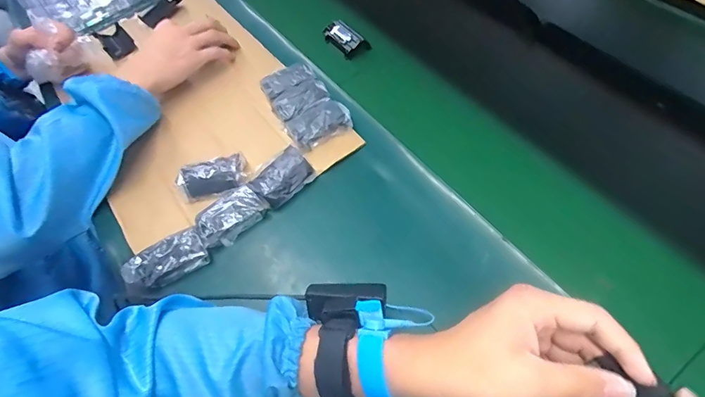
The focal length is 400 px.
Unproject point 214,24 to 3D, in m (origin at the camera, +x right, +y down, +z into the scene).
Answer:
(-0.205, -0.257, 0.600)

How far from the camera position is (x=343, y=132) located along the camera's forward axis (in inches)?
20.24

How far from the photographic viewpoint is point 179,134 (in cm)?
55.9

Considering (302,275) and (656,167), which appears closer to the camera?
(302,275)

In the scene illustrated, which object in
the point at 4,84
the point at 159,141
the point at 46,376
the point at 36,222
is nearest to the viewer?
the point at 46,376

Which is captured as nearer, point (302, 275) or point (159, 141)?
point (302, 275)

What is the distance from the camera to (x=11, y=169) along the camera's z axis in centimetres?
42.5

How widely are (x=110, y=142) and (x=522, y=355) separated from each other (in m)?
0.490

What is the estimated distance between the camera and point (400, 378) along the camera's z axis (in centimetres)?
28.1

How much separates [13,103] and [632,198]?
107.8 cm

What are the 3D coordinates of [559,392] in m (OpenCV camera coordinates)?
(0.133, 0.125, 0.260)

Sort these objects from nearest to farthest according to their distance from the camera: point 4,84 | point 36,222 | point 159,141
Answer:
point 36,222 → point 159,141 → point 4,84

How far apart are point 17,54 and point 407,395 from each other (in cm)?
72.8

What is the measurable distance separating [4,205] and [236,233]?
236mm

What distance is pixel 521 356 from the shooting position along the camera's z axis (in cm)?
26.5

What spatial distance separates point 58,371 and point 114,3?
0.708m

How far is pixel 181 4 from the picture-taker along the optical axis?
0.721 metres

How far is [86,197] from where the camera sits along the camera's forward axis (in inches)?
18.68

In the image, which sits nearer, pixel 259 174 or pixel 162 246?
pixel 162 246

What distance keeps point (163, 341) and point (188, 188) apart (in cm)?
20.6

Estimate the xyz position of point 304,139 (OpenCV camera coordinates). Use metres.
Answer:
(-0.059, -0.073, 0.497)

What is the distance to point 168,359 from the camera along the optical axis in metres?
0.313

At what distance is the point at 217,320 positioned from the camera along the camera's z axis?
1.110ft
